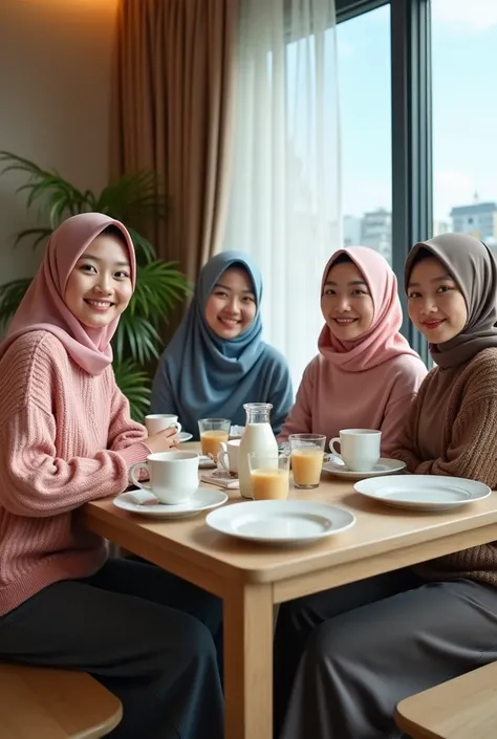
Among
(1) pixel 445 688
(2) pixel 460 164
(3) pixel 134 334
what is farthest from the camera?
(3) pixel 134 334

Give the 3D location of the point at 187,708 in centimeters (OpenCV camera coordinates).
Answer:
(-11, 63, 144)

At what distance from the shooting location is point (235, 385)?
271 cm

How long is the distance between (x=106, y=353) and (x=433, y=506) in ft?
2.99

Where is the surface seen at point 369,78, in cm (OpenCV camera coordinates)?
(49, -117, 309)

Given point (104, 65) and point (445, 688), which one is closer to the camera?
point (445, 688)

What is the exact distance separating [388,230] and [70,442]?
1794mm

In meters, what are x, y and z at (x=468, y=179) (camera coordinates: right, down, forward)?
(0.78, -0.67, 2.73)

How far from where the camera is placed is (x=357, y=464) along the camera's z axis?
1721 mm

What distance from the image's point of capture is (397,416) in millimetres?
2012

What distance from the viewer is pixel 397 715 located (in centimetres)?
126

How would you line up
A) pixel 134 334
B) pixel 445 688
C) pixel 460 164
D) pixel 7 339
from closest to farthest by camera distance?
pixel 445 688, pixel 7 339, pixel 460 164, pixel 134 334

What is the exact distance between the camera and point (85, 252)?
1.82 meters

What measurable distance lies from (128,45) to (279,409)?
2.35 metres

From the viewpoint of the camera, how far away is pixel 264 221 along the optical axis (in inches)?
131

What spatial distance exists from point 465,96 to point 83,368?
1.81 meters

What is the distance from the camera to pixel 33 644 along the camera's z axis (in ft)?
4.92

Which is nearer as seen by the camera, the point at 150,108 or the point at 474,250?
the point at 474,250

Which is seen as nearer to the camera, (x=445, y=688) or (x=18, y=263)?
(x=445, y=688)

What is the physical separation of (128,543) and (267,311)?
6.55ft

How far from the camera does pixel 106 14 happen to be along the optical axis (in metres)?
4.05

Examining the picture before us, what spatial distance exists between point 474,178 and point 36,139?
225 centimetres

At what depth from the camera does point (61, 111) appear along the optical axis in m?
3.93
